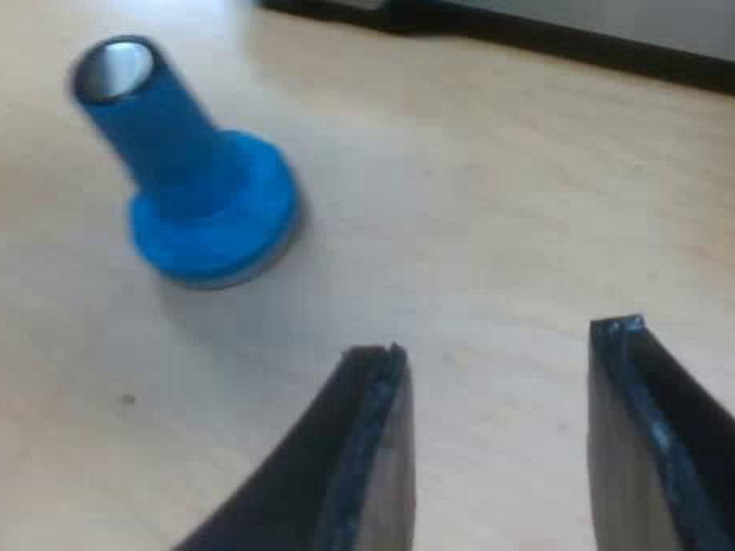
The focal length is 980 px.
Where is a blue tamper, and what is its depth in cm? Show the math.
Pixel: (216, 202)
Opposite edges: (142, 37), (242, 280)
Span in the image = √((242 − 142)² + (280 − 37)²) = 263 px
Physical span ≈ 7.6 cm
Depth = focal length × physical span / span in the image = 980 × 7.6 / 263 = 28.3 cm
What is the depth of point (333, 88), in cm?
32.7
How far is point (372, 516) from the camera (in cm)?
8.5
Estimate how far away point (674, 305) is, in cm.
26.1
